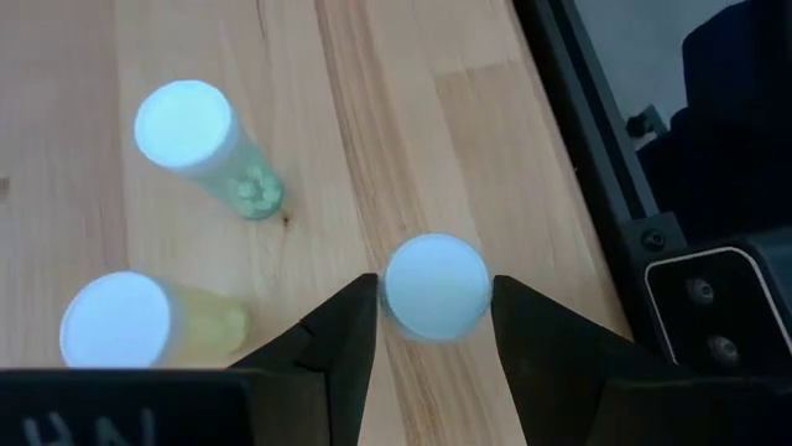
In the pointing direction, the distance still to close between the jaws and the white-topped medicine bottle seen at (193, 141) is 1.5 cm.
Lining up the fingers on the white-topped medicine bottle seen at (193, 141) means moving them 6.7 cm to the left and 4.0 cm up.
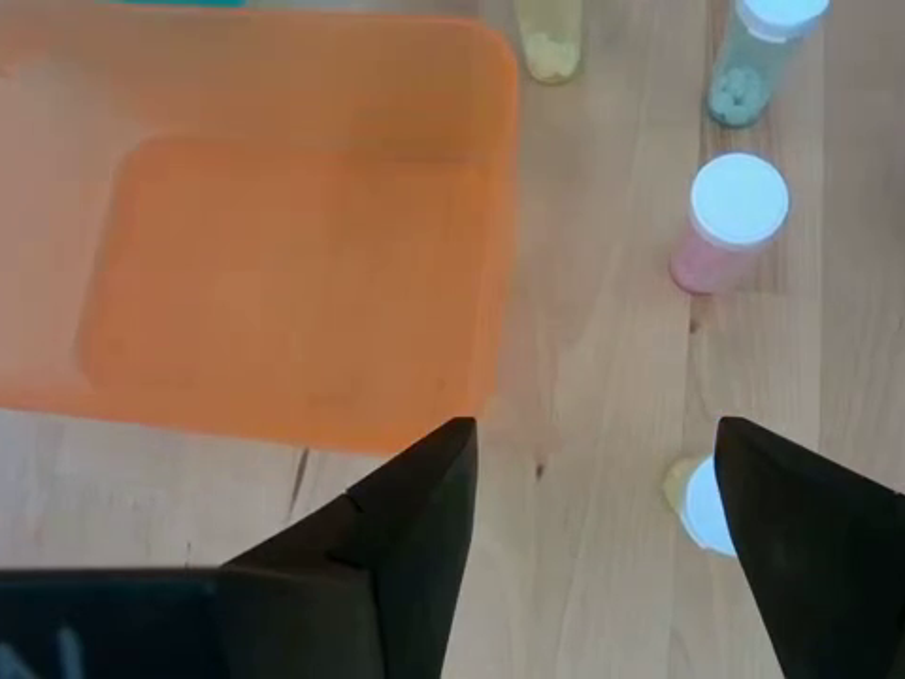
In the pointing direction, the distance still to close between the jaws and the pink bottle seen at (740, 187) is 7.7 cm.
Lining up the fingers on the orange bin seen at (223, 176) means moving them 14.0 cm to the left and 3.6 cm up.
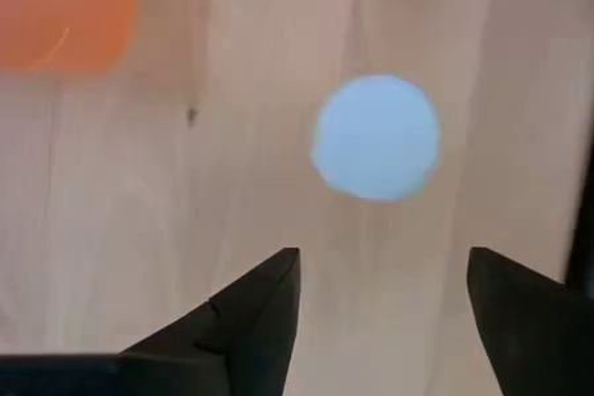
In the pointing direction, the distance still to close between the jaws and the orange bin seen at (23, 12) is 5.3 cm.
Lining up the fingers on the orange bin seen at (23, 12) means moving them 11.4 cm to the left and 6.5 cm up.
